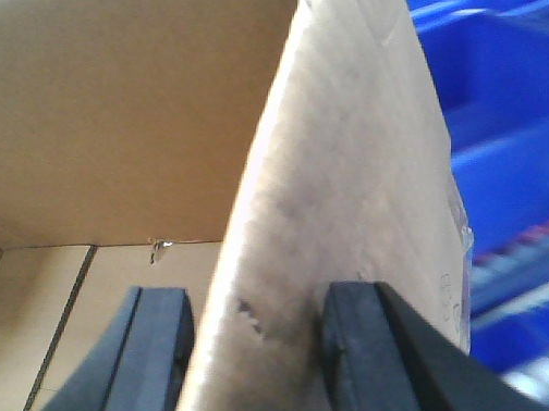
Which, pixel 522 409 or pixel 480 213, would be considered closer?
pixel 522 409

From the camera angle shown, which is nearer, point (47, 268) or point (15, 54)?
point (15, 54)

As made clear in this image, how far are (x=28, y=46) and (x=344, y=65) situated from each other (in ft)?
0.608

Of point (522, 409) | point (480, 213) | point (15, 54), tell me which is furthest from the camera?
point (480, 213)

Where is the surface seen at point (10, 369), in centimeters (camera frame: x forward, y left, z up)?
(38.8, 19.3, -12.0)

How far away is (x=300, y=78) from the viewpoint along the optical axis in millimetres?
111

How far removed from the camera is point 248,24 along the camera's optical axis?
226 millimetres

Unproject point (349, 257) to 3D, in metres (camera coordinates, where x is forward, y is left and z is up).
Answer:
(0.120, -0.016, -0.012)

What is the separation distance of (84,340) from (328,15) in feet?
1.094

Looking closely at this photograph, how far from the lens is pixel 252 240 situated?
9.2 cm

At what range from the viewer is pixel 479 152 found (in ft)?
1.828

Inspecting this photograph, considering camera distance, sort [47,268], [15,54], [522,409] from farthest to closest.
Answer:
1. [47,268]
2. [15,54]
3. [522,409]

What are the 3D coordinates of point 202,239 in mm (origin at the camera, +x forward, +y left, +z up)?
(396, 55, -26)

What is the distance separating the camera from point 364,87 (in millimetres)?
135

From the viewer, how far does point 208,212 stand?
14.34 inches

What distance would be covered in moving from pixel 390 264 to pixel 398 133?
0.040 m

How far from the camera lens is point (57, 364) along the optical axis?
14.93 inches

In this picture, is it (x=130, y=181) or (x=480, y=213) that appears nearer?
(x=130, y=181)

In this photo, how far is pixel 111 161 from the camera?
1.020ft

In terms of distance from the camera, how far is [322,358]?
0.329 ft

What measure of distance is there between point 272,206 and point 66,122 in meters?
0.219

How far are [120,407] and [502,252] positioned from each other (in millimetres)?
656
